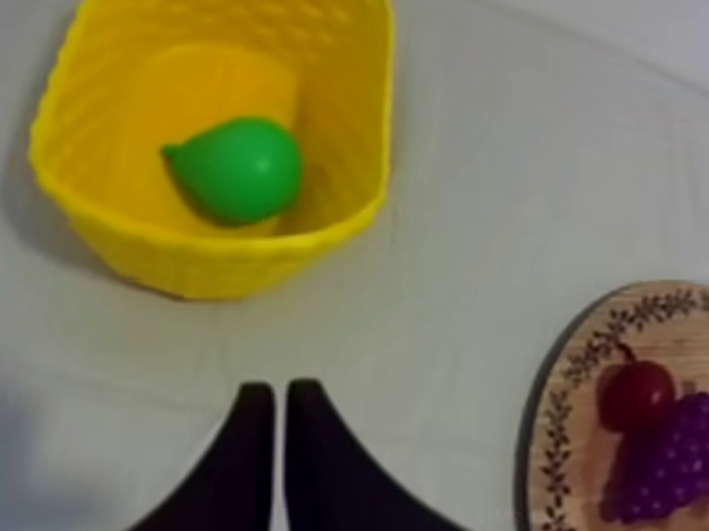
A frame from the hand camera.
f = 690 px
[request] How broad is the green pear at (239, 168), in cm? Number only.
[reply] 8.2
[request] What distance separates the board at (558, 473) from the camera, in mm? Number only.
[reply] 427
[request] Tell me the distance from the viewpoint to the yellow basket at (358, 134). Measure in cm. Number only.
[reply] 40.7
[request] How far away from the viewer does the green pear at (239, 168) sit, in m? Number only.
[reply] 0.427
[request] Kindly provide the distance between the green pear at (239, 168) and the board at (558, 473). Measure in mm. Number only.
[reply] 294
